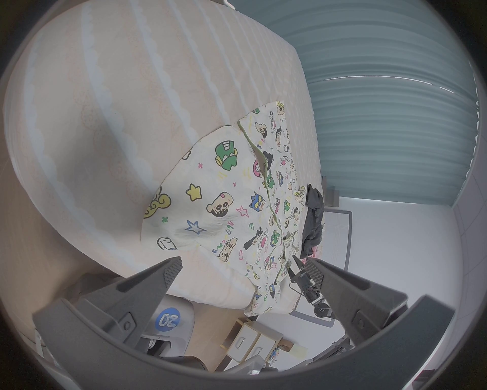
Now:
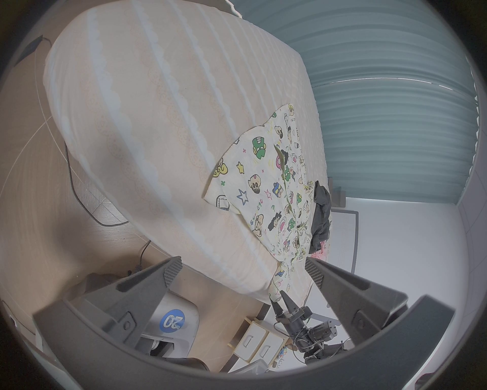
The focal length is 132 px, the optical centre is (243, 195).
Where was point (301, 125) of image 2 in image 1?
[293, 125]
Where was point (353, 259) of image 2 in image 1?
[346, 262]
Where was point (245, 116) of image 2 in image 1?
[214, 121]
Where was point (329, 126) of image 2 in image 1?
[324, 125]
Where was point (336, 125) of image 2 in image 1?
[331, 124]
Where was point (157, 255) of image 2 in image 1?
hidden
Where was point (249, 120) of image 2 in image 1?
[221, 126]
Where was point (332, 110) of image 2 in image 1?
[327, 107]
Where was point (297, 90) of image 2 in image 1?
[289, 86]
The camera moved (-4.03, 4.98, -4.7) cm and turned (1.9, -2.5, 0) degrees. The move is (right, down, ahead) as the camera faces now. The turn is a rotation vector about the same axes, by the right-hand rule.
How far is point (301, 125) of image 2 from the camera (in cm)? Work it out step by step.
In image 1: (293, 125)
Lens distortion: too large to triangulate
Estimated depth ≈ 55.6 cm
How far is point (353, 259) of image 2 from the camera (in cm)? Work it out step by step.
In image 1: (346, 262)
Lens distortion: too large to triangulate
Estimated depth ≈ 113.7 cm
